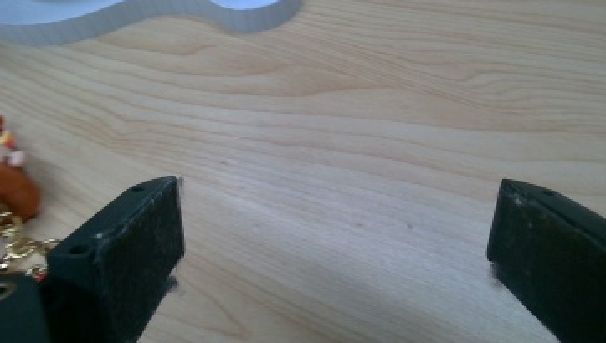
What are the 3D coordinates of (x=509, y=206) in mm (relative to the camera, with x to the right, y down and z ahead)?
(50, 9, 88)

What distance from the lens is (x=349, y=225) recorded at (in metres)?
0.146

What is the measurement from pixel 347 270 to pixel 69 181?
0.135 meters

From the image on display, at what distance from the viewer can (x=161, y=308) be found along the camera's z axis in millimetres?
134

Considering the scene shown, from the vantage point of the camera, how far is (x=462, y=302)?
0.413ft

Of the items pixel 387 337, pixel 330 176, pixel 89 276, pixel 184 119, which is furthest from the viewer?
pixel 184 119

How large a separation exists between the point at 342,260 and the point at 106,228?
0.089 metres

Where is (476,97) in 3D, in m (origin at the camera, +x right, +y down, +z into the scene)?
(0.084, -0.036, 0.176)

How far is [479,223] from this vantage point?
0.464 feet

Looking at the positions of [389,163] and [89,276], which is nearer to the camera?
[89,276]

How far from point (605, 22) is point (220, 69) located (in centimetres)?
21.0

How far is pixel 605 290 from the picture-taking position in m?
0.063

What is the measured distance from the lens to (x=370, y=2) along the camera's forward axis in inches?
8.78

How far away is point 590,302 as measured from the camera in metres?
0.067

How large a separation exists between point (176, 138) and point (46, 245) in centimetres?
7.2

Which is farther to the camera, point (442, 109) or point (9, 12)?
point (9, 12)

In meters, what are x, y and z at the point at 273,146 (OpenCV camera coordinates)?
(-0.014, -0.012, 0.170)

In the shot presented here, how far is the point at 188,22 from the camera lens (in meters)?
0.228

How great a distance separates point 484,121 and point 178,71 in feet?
0.530

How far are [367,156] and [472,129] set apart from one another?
0.166 feet

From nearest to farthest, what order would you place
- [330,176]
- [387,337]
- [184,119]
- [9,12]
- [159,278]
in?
[159,278] < [387,337] < [330,176] < [184,119] < [9,12]

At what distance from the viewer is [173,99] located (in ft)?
0.633
